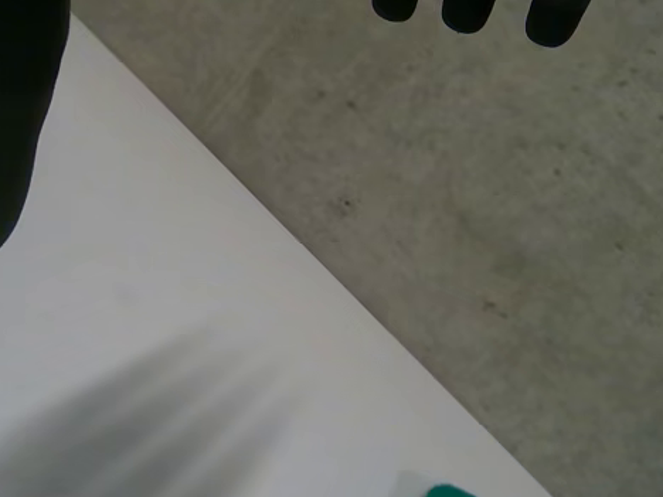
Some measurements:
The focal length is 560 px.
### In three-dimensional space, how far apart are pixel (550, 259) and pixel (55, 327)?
19.9 inches

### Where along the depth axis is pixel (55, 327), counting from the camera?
12.0 inches

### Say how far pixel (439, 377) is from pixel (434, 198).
8.3 inches

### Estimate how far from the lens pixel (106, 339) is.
12.9 inches

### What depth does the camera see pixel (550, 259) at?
24.6 inches

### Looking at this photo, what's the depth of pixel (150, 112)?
26.3 inches

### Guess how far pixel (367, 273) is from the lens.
27.0 inches

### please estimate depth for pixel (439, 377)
26.7 inches

